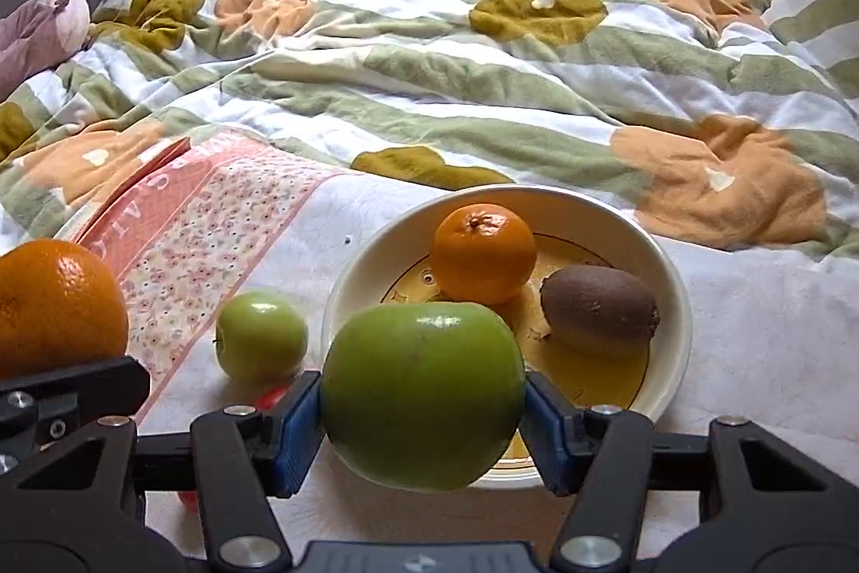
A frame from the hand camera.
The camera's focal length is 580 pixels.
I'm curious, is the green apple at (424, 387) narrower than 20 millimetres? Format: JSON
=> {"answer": false}
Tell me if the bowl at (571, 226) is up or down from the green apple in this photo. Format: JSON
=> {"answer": "up"}
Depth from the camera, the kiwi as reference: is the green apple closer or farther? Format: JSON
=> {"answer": "closer"}
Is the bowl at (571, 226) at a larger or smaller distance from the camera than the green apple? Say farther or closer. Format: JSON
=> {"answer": "farther"}
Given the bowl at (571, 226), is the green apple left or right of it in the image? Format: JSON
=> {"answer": "left"}
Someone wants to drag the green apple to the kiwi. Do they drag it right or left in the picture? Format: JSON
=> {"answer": "right"}
